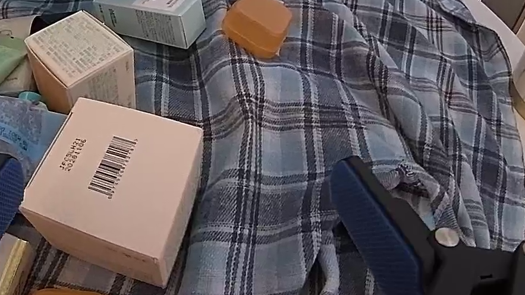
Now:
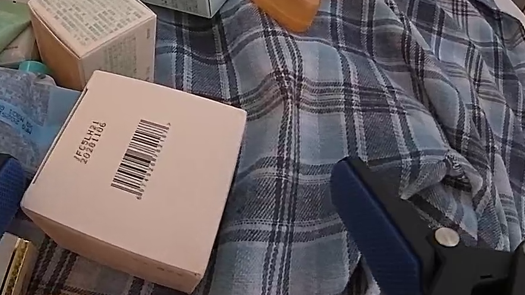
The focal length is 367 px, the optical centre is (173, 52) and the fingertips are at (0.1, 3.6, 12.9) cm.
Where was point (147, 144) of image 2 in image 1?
[118, 156]
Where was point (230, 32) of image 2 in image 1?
[204, 61]
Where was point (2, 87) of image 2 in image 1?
[2, 112]
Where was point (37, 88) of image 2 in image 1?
[32, 112]
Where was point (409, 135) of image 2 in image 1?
[365, 147]
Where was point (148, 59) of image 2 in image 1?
[128, 87]
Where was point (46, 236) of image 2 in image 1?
[42, 238]
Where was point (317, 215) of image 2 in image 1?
[278, 220]
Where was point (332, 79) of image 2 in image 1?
[294, 100]
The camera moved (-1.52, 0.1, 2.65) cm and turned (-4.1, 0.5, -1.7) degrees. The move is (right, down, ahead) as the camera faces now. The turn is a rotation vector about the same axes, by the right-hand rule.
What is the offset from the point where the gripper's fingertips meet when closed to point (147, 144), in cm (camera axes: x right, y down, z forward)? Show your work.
Match in image 1: (118, 156)
Lens distortion: small
Without the rotation = (118, 156) rotated by (4.1, -0.5, 1.7) degrees = (113, 127)
Disparity in x = 113 - 147 = -34 px
Pixels from centre = 113 - 173 = -60 px
Depth = (focal length * move right - pixels from centre * move ahead) / disparity = (367 * (-1.52) - (-60) * 2.65) / (-34) = (-557.84 - (-159)) / (-34) = -398.84 / (-34) = 11.7 cm
Right of the camera = (x - centre x) * depth / focal length = (147 - 173) * 11.7 / 367 = -0.8 cm
Down from the camera = (y - centre y) * depth / focal length = (144 - 52) * 11.7 / 367 = 2.9 cm
Offset = (right, down, depth) - fingertips = (-0.8, 2.9, 11.7) - (0.1, 3.6, 12.9) = (-0.9, -0.7, -1.2) cm
Between the fingers? yes
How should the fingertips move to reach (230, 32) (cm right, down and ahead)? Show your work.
Match in image 1: (204, 61)
Lens distortion: small
Without the rotation = (204, 61) rotated by (4.1, -0.5, 1.7) degrees = (201, 36)
Disparity in x = 201 - 230 = -29 px
Pixels from centre = 201 - 173 = 28 px
Depth = (focal length * move right - pixels from centre * move ahead) / disparity = (367 * (-1.52) - 28 * 2.65) / (-29) = (-557.84 - 74.2) / (-29) = -632.04 / (-29) = 21.8 cm
Right of the camera = (x - centre x) * depth / focal length = (230 - 173) * 21.8 / 367 = 3.4 cm
Down from the camera = (y - centre y) * depth / focal length = (32 - 52) * 21.8 / 367 = -1.2 cm
Offset = (right, down, depth) - fingertips = (3.4, -1.2, 21.8) - (0.1, 3.6, 12.9) = (3.3, -4.8, 8.9) cm
Between the fingers? no
